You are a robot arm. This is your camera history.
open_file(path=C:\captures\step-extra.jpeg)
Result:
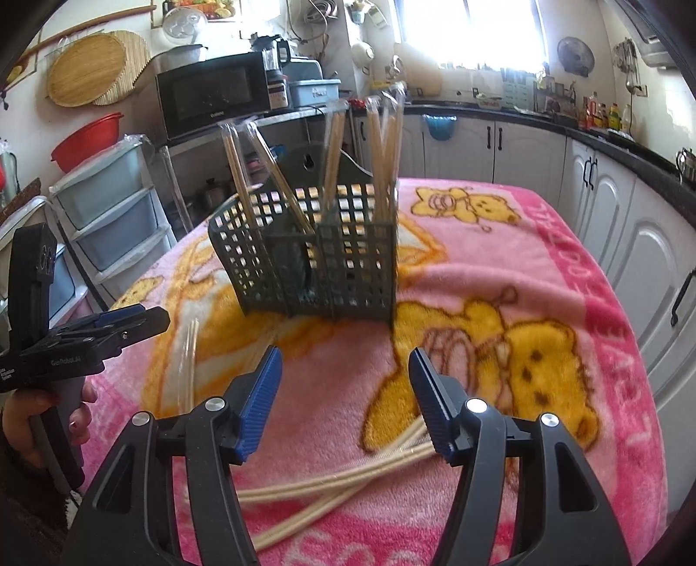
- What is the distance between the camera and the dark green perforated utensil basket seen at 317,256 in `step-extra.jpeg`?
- 8.8 inches
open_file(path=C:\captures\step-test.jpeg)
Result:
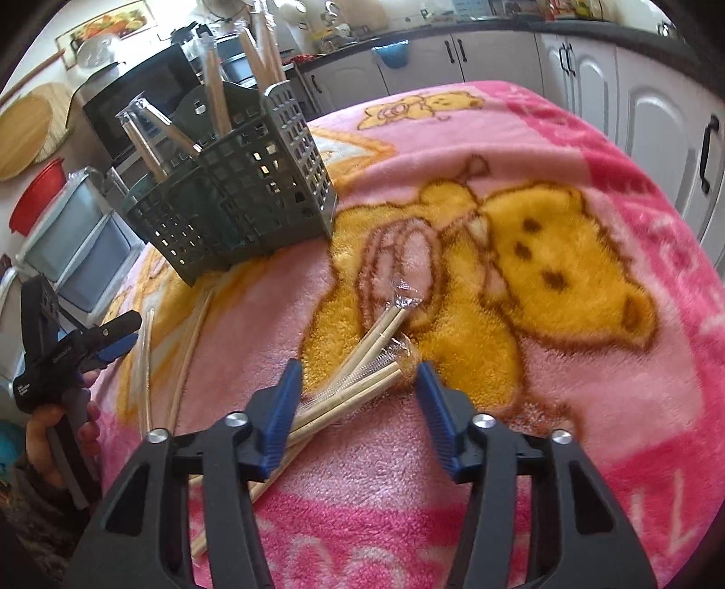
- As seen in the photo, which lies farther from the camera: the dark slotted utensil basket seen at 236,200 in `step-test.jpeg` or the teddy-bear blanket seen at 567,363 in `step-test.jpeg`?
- the dark slotted utensil basket
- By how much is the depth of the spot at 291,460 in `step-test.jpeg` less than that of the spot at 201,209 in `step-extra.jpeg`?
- 36.3 inches
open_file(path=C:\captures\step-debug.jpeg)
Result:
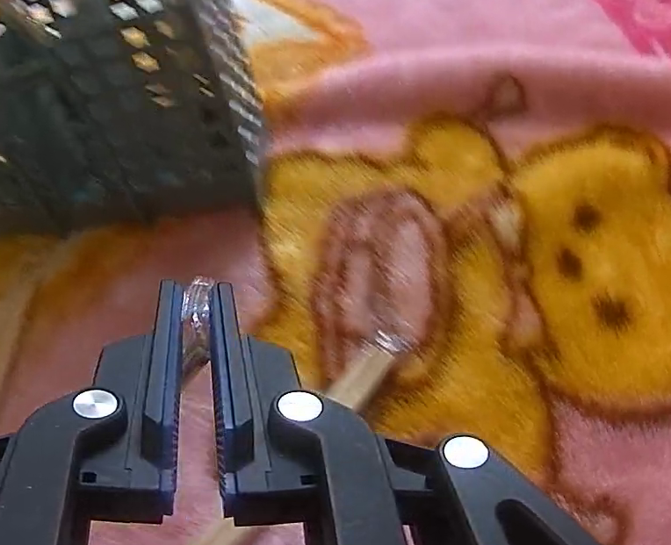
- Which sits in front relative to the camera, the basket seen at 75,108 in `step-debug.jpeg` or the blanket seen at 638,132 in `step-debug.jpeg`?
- the basket
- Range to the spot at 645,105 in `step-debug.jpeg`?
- 9.1 inches
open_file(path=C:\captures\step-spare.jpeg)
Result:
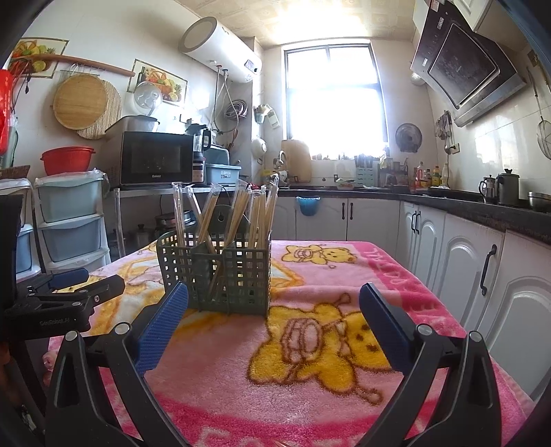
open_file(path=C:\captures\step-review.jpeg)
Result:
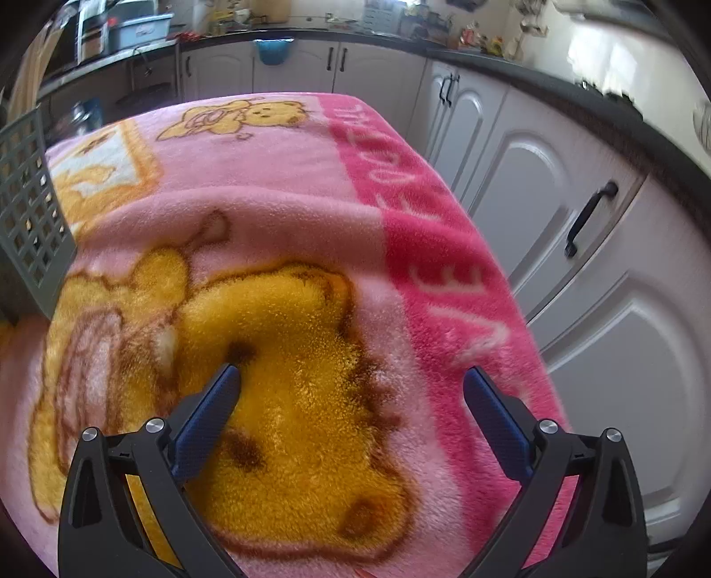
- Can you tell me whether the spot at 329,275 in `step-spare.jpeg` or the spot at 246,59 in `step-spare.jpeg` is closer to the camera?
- the spot at 329,275 in `step-spare.jpeg`
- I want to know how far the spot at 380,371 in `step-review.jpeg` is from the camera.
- 4.5 inches
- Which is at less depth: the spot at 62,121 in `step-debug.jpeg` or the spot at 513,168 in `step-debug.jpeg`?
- the spot at 62,121 in `step-debug.jpeg`
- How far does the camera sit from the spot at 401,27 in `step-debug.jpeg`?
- 12.4 inches
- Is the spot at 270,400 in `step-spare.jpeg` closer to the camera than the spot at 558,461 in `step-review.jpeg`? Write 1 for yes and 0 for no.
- 0
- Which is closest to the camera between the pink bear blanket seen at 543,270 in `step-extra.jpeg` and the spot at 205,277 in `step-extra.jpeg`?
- the pink bear blanket seen at 543,270 in `step-extra.jpeg`
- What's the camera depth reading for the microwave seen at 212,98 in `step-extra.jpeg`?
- 25.5 inches
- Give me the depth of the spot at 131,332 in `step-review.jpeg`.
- 4.0 inches
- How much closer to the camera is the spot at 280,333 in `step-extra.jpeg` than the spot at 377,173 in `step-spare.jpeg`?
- 62.2 inches
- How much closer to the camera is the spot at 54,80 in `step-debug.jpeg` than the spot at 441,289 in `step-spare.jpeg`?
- 15.5 inches
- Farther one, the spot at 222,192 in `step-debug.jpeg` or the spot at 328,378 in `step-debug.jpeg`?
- the spot at 222,192 in `step-debug.jpeg`
